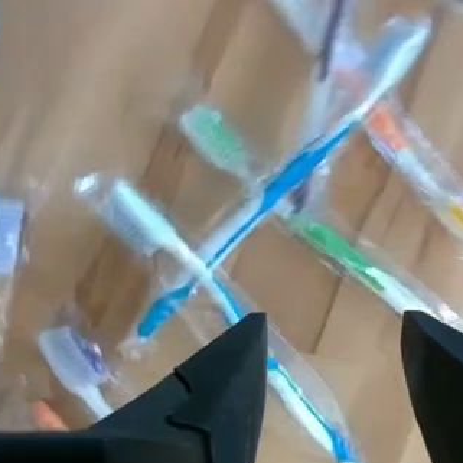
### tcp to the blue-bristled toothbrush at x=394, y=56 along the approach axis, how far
13.2 centimeters

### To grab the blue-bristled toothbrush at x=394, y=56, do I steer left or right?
right

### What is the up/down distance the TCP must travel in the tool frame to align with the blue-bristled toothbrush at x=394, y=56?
6.5 centimeters up

